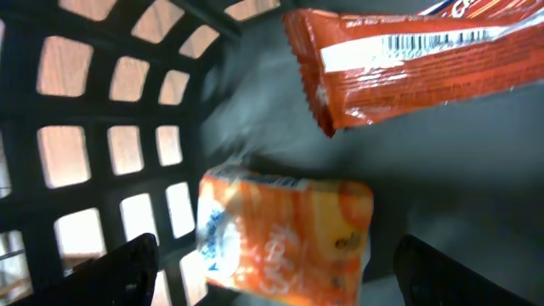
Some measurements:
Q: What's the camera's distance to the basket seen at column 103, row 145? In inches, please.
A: Somewhere near 4.1 in.
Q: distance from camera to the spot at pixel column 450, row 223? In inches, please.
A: The depth is 4.5 in.
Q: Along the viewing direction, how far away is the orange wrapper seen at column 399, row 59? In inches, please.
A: The depth is 3.5 in.
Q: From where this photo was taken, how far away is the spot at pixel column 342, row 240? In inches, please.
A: Looks like 4.0 in.
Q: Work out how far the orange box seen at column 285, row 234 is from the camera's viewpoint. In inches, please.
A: About 4.2 in from the camera.
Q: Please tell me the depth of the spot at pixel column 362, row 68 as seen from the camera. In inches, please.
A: Its depth is about 3.8 in.
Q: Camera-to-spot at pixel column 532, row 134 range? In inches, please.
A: It's about 4.0 in away.
